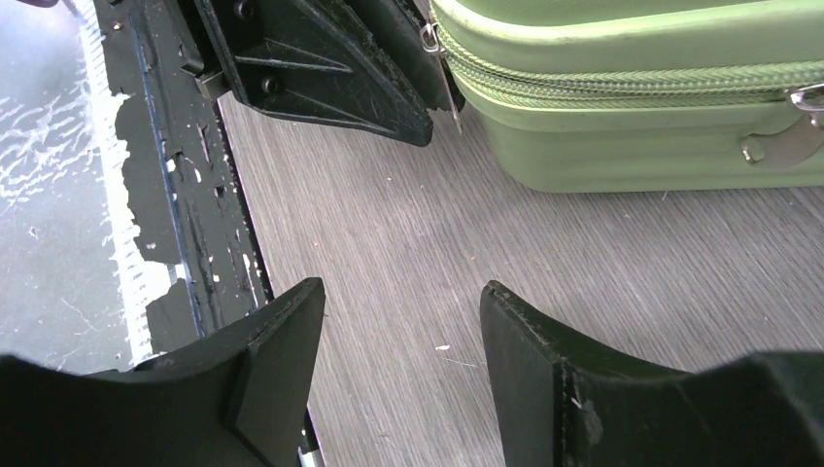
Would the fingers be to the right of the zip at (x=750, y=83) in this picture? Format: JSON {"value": false}
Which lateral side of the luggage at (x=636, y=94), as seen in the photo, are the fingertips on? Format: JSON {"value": "left"}
